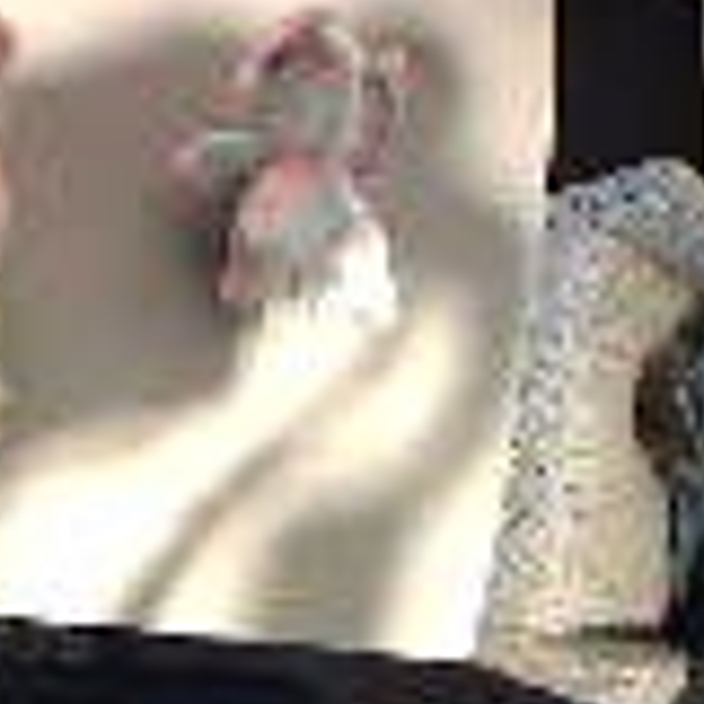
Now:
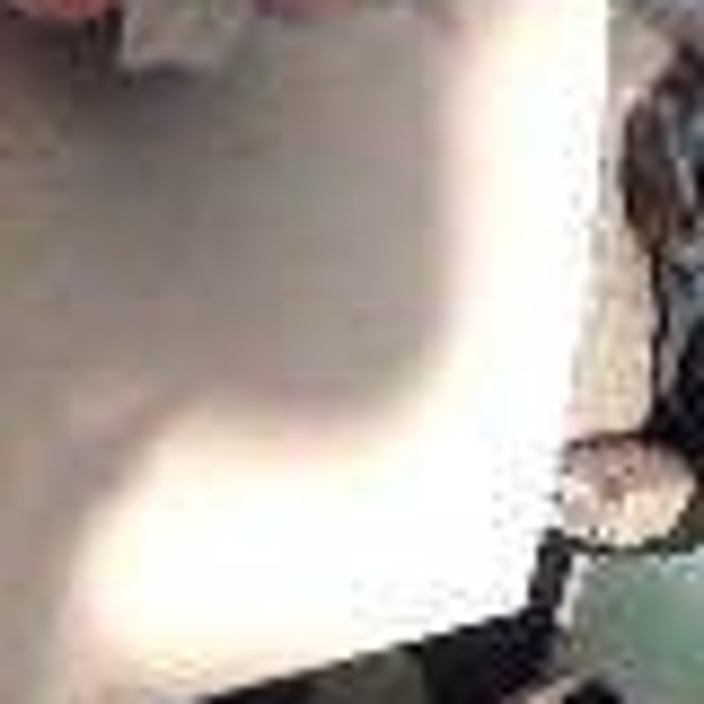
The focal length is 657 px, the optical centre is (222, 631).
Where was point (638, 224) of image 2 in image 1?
[647, 448]
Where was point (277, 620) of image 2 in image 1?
[301, 605]
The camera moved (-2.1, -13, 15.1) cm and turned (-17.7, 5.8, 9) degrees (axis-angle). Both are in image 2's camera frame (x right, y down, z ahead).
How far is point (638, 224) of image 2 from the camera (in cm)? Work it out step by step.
Same point in image 1: (647, 448)
Lens distortion: too large to triangulate
Estimated depth: about 67.8 cm
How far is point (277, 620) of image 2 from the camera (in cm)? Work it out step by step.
Same point in image 1: (301, 605)
Lens distortion: small
Without the rotation = (301, 605) rotated by (17.7, -5.8, -9) degrees = (215, 386)
Parallax in y = 386 - 620 = -234 px
Pixels from centre = 386 - 631 = -245 px
Depth = (focal length * move down - pixels from centre * move ahead) / parallax = (657 * (-13) - (-245) * 15.1) / (-234) = (-8541 - (-3699.5)) / (-234) = -4841.5 / (-234) = 20.7 cm
